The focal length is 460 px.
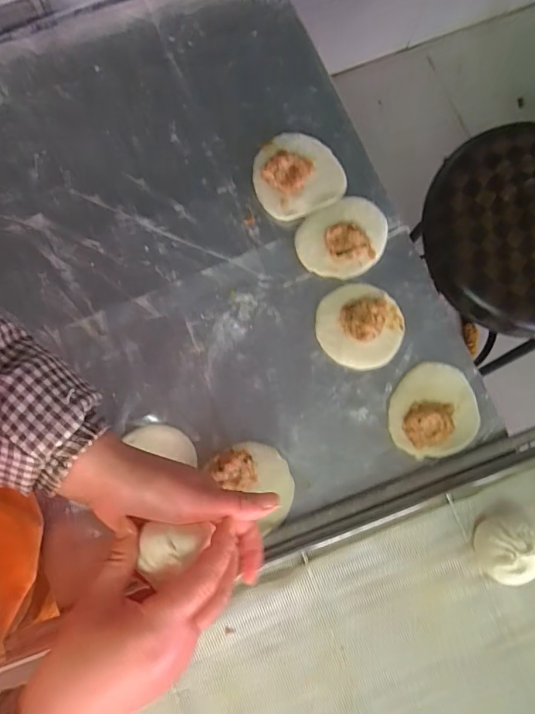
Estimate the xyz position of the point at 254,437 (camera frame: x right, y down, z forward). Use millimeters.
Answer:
(-14, 86, 474)

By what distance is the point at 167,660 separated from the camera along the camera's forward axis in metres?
0.258

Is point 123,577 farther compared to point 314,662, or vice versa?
point 314,662

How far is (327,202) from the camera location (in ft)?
1.752

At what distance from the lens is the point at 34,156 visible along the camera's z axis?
0.558 m

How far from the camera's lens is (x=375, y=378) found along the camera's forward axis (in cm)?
49.7

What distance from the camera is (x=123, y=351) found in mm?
494

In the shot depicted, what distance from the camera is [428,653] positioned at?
39.8 cm

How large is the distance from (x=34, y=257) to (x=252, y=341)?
0.253 metres

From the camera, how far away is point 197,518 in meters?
0.297

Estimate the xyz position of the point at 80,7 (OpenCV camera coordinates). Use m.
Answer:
(-0.223, -0.411, 0.580)

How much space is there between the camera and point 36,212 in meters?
0.522

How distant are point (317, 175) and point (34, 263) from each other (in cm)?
32.6

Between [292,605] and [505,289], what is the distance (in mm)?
545

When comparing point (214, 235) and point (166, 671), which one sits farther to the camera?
point (214, 235)

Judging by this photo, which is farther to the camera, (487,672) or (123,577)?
(487,672)

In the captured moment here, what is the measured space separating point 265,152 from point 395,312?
0.792ft

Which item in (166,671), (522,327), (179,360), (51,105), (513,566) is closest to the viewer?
(166,671)

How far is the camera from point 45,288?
1.627 feet

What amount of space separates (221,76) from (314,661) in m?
0.666

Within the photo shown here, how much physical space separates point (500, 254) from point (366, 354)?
1.149ft

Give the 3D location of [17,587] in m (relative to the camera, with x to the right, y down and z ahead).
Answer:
(-0.189, 0.175, 0.329)

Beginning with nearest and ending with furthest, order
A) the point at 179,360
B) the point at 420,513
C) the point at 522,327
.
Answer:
the point at 420,513
the point at 179,360
the point at 522,327
